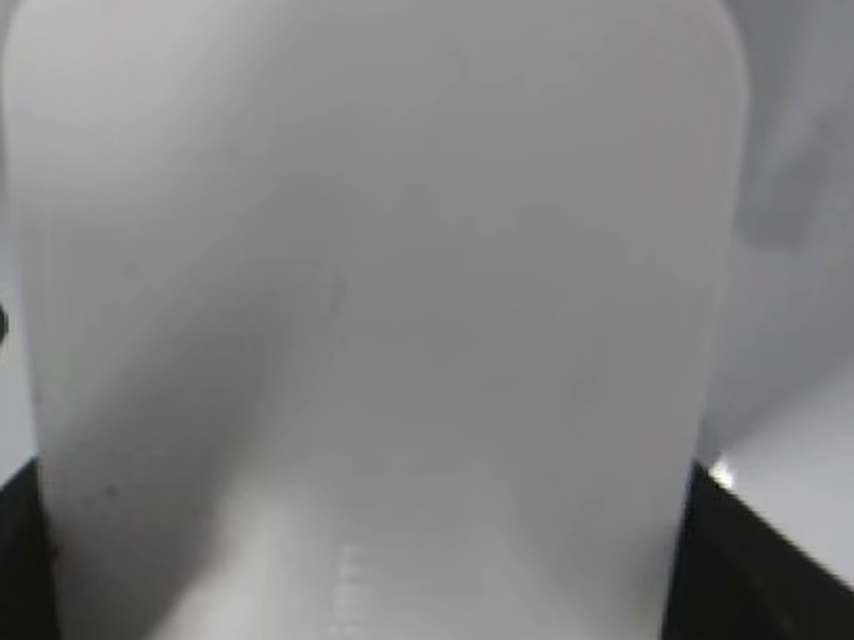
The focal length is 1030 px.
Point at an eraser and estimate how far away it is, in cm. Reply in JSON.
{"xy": [370, 311], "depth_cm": 9.3}
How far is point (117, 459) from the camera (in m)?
0.10
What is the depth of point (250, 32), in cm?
8.6
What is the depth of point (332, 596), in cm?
10.4
